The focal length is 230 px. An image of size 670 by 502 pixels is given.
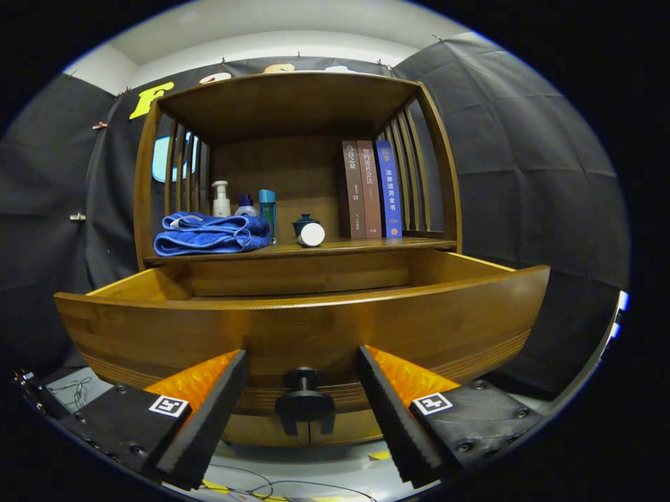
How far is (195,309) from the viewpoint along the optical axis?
12.1 centimetres

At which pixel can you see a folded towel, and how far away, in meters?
[210,233], 0.311 meters

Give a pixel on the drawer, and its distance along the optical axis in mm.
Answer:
[297, 314], 132 mm

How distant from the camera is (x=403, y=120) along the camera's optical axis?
464mm

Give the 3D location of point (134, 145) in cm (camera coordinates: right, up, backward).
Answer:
(-101.6, 67.6, -71.7)

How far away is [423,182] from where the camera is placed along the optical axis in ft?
1.419

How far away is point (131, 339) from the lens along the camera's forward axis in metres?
0.114

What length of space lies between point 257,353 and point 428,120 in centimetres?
49.2

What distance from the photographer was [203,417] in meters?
0.052

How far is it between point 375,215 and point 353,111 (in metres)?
0.314

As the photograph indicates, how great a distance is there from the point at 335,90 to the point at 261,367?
1.772 feet

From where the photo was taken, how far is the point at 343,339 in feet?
0.458

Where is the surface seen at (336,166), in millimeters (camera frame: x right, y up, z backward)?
(11, 270, -604)

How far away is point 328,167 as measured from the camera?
0.646 meters

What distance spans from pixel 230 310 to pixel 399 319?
0.110 meters

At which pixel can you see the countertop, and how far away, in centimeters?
(297, 248), 34.0 centimeters

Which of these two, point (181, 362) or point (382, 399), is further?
point (181, 362)

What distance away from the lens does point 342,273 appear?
0.431 m

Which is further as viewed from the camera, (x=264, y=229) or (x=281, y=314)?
(x=264, y=229)
